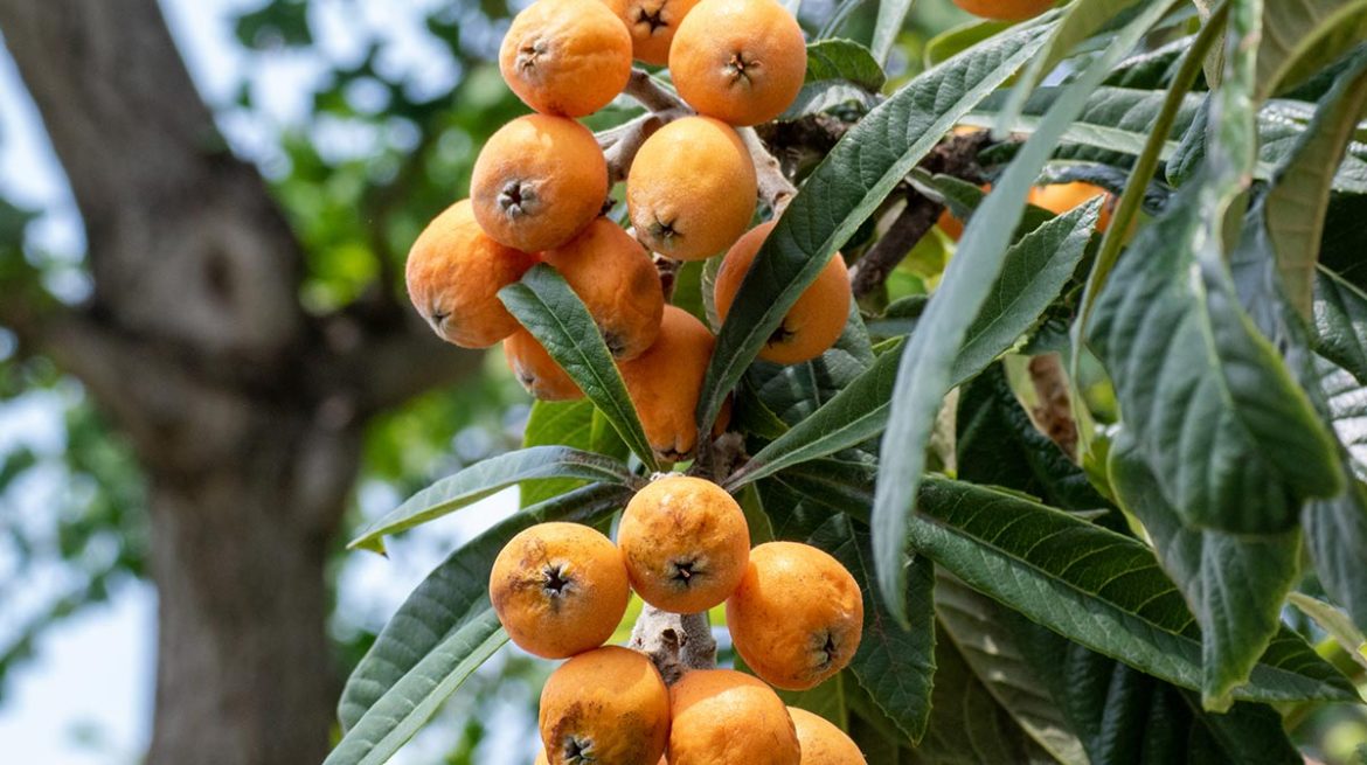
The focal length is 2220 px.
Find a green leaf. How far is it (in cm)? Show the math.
Pixel: (1095, 588)
Edges: (918, 506), (1353, 699)
Size in pixels = √((1353 - 918)² + (699 - 506)²) = 476 px
True size ≈ 13.8 cm
Depth = focal length · true size / size in pixels = 2220 · 13.8 / 476 = 64.4 cm
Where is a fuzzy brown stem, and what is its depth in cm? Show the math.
Pixel: (674, 641)
Edges: (636, 626), (715, 659)
Size in pixels = √((715 - 636)² + (659 - 626)²) = 86 px
True size ≈ 2.4 cm
Depth = focal length · true size / size in pixels = 2220 · 2.4 / 86 = 62.0 cm
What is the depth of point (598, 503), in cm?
69.0
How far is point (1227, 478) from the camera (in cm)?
47.3
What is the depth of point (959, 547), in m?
0.652
